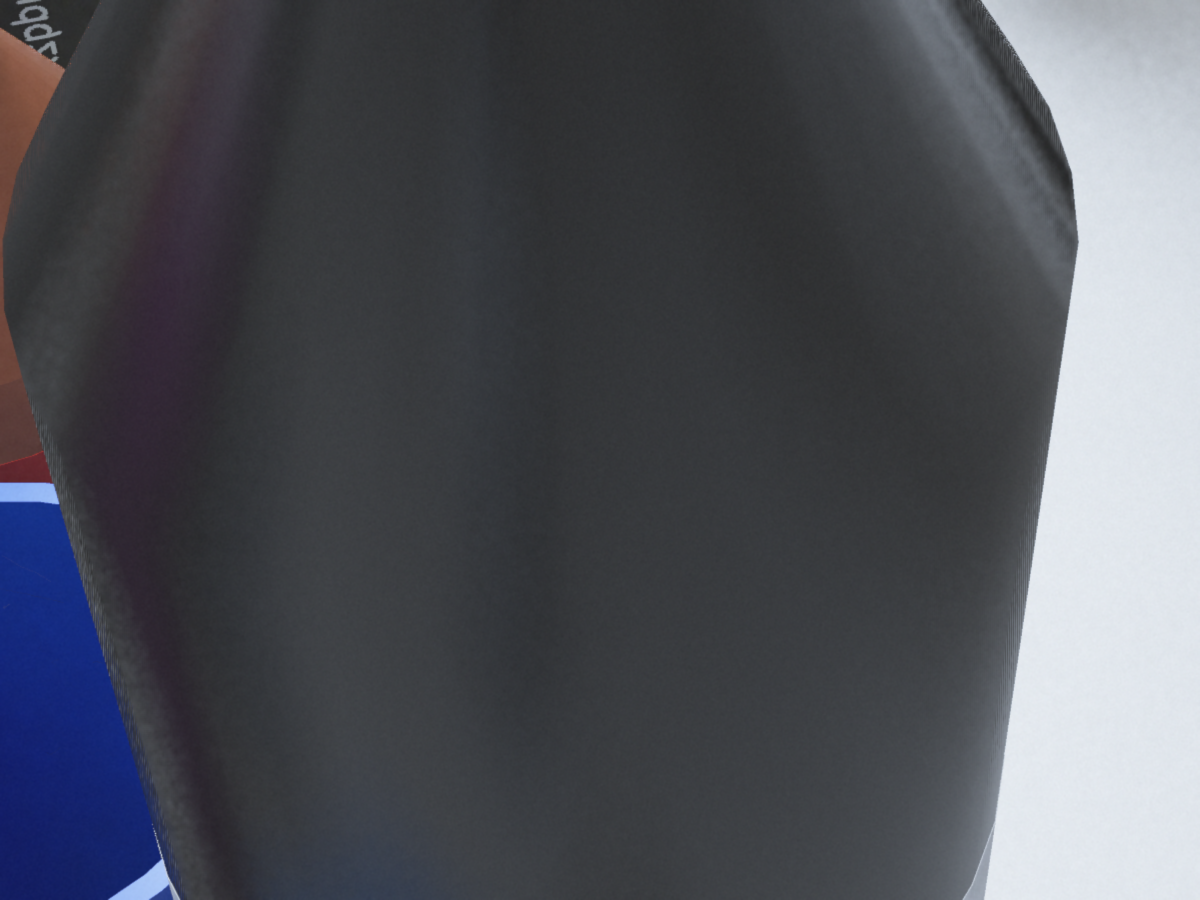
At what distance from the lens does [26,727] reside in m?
0.406

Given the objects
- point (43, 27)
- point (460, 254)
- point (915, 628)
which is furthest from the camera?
point (43, 27)

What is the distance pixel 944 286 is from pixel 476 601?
0.137 ft

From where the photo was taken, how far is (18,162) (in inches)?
15.09

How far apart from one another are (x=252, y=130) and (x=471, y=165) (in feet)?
0.055

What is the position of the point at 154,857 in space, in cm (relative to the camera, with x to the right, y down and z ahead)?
(-6.5, 6.0, 42.7)

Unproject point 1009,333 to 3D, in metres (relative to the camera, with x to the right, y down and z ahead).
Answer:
(0.031, -0.009, 0.222)

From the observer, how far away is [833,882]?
25.2cm

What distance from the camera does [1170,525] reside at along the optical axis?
50.5 cm

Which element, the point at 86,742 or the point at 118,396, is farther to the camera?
the point at 86,742

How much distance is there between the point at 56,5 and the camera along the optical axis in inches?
18.44

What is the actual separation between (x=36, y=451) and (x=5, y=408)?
0.035 feet

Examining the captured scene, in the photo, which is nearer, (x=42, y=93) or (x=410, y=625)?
(x=410, y=625)

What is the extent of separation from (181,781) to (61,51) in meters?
0.247

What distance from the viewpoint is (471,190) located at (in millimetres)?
198

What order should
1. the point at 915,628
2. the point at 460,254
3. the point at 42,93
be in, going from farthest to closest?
1. the point at 42,93
2. the point at 915,628
3. the point at 460,254

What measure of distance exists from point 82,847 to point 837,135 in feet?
0.829

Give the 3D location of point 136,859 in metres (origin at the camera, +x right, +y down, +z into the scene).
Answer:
(-0.068, 0.060, 0.428)

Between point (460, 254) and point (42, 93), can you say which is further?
point (42, 93)

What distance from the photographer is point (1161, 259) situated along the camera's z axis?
1.783 feet

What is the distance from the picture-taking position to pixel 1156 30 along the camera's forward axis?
0.581 m

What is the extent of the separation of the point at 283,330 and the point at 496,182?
20 millimetres

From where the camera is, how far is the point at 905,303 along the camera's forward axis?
0.699 feet
